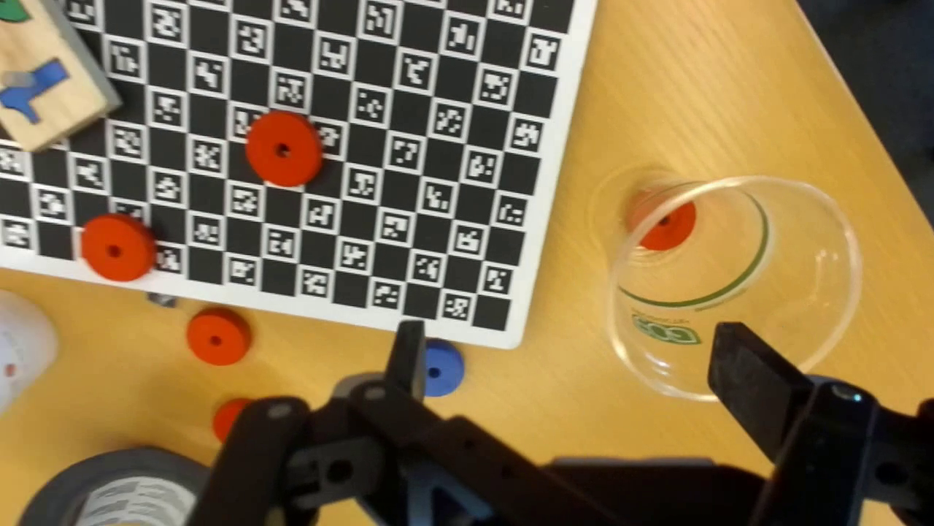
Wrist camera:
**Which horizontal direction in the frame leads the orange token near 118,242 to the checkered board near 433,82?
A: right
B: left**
A: right

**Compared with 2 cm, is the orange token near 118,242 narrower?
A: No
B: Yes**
A: No

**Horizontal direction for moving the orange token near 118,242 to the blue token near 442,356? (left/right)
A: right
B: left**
A: right

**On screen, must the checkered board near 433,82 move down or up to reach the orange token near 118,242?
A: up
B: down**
B: down

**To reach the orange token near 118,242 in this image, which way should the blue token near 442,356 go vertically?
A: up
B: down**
A: up

